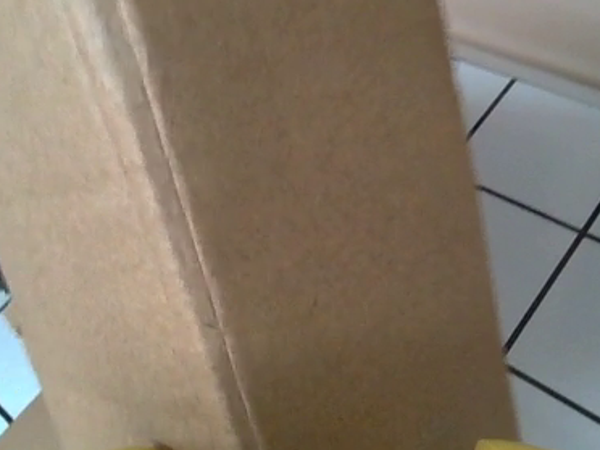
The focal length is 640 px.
Of the spot at pixel (492, 205) and the spot at pixel (12, 175), the one sitting further away is the spot at pixel (492, 205).
Comparing how far the spot at pixel (395, 289) and the spot at pixel (592, 283) are from the camera, the nearer is the spot at pixel (395, 289).
The spot at pixel (266, 365) has a depth from the camera of 3.2 inches.
Seen from the camera, the spot at pixel (139, 339) lies at a depth of 3.5 inches.
The photo places the spot at pixel (302, 23) at a depth of 3.2 inches.
